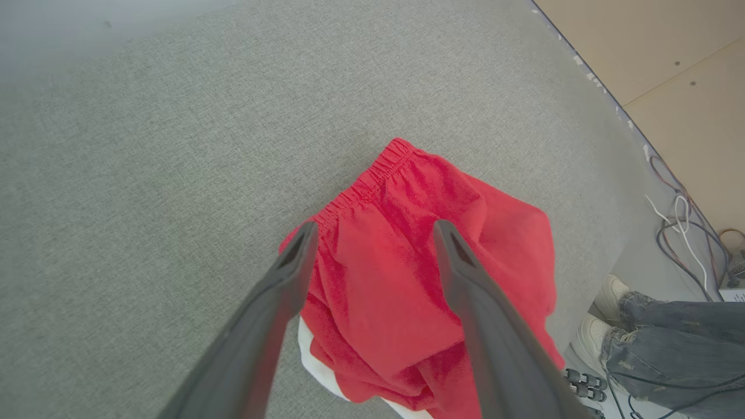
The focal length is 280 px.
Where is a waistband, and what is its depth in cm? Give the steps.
Pixel: (397, 152)
Edges: (324, 224), (408, 142)
Span in pixels = √((408 - 324)² + (224 - 142)²) = 117 px
Physical span ≈ 7.9 cm
Depth = focal length · physical span / span in pixels = 280 · 7.9 / 117 = 18.9 cm
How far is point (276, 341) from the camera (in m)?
0.076
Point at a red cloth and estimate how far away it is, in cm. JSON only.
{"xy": [384, 325], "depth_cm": 15.4}
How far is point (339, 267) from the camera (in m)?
0.167
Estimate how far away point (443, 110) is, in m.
0.279
